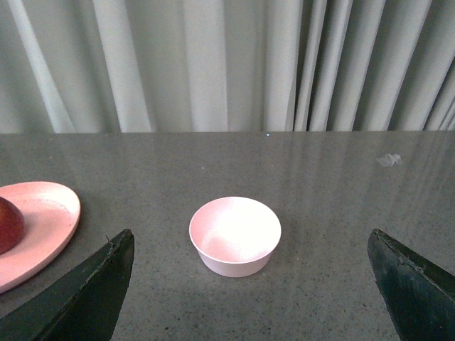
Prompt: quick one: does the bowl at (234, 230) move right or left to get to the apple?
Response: left

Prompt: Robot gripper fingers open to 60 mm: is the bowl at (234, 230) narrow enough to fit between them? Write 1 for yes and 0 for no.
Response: 0

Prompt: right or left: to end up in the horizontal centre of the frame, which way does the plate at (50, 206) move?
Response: right

